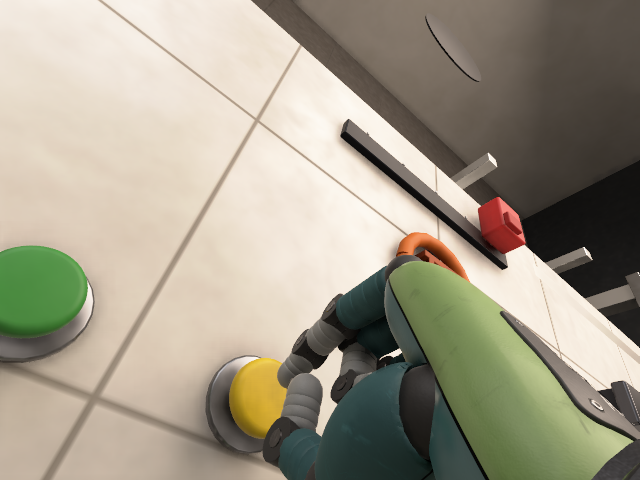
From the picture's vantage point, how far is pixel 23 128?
20.6 centimetres

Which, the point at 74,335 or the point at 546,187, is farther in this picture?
the point at 546,187

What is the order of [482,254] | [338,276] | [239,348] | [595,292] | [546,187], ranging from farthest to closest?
1. [546,187]
2. [595,292]
3. [482,254]
4. [338,276]
5. [239,348]

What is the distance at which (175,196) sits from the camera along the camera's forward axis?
0.246m

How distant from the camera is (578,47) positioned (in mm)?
2551

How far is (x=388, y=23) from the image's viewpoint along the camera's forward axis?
8.718 ft

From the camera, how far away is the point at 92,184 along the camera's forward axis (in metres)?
0.215

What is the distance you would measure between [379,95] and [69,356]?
117.06 inches

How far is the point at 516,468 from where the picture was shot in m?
0.065

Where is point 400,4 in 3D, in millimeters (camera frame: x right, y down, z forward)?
(552, -1616, 2560)

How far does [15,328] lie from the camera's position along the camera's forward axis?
0.477ft

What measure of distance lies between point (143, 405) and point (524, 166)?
12.083 feet

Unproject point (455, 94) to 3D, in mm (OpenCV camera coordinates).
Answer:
(1064, -1142, 2929)

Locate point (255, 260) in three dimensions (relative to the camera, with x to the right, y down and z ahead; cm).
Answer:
(-4.5, 1.4, 26.3)

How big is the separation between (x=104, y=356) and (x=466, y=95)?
10.618 feet

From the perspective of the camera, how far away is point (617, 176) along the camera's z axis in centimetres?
301.2

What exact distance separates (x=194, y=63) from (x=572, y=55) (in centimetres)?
314.6

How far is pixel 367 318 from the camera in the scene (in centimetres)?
15.9

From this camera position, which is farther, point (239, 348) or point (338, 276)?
point (338, 276)

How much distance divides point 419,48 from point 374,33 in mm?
348

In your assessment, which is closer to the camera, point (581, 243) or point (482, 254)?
point (482, 254)

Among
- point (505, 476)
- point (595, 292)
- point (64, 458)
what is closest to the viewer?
point (505, 476)

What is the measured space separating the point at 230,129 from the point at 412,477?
28.3cm
